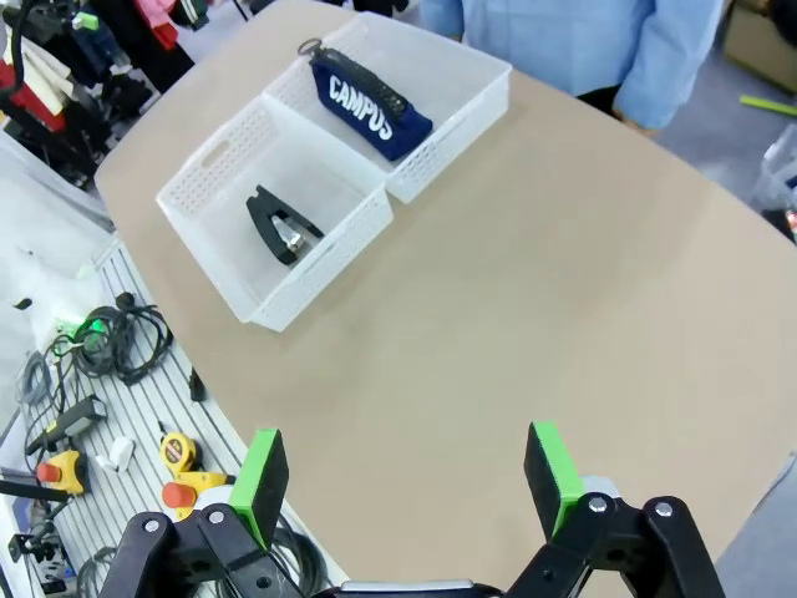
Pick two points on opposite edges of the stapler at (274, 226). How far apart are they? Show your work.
Physical span ≈ 5.5 cm
Endpoints: (262, 239), (293, 208)
Span in the image = sqrt((293 - 262)^2 + (239 - 208)^2) = 44 px
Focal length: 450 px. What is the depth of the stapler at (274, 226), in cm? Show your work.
Distance from the camera = focal length * physical span / span in the image = 450 * 5.5 / 44 = 56.2 cm
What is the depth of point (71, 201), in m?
1.836
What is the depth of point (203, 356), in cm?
54.1
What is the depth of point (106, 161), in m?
0.799
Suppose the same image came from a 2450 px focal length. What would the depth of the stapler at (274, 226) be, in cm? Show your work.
Distance from the camera = focal length * physical span / span in the image = 2450 * 5.5 / 44 = 306.2 cm
